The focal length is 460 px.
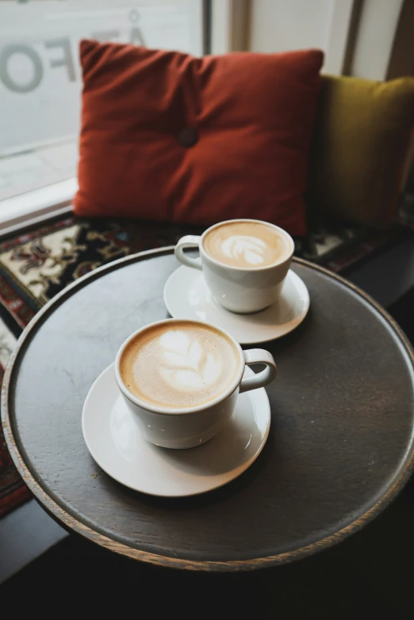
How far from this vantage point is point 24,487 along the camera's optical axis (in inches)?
30.2

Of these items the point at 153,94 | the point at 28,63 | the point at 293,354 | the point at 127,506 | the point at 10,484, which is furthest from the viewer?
the point at 28,63

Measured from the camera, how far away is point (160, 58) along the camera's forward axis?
1.15 meters

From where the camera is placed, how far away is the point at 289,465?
51cm

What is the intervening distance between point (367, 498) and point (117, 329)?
401 millimetres

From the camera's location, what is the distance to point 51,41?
1425 millimetres

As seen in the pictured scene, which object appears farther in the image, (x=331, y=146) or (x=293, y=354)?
(x=331, y=146)

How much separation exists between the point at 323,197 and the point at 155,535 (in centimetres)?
104

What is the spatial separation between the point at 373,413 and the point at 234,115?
2.76ft

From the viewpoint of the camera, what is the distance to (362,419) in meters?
0.56

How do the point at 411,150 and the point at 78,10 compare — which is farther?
the point at 78,10

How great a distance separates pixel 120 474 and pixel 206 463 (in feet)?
0.29

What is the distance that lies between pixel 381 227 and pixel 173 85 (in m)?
0.66

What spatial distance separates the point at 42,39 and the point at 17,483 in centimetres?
130

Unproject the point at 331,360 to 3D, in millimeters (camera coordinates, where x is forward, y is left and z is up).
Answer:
(638, -172, -70)

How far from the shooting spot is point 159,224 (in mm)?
1225

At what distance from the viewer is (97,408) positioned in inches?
21.1

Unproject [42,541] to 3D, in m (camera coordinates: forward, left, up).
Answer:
(0.72, 0.26, -0.36)

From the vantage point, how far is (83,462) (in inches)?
20.1

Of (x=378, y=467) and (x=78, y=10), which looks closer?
(x=378, y=467)

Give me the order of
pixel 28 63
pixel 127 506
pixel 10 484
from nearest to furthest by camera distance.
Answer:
1. pixel 127 506
2. pixel 10 484
3. pixel 28 63

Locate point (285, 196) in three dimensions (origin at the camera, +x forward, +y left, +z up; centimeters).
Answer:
(114, -20, 28)

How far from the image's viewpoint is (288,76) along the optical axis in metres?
1.12
